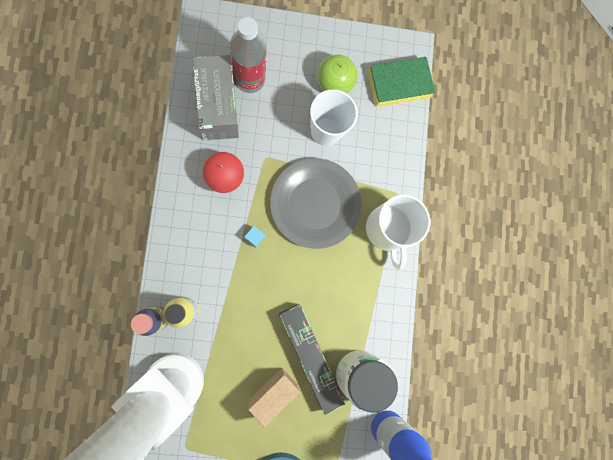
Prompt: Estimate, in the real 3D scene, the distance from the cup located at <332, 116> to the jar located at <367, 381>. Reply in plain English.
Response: In the real scene, the cup located at <332, 116> and the jar located at <367, 381> are separated by 18.8 inches, point to point.

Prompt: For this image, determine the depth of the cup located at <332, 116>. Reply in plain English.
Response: The cup located at <332, 116> is at a depth of 35.1 inches.

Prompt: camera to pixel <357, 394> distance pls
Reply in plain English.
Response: The camera is separated from pixel <357, 394> by 29.1 inches.

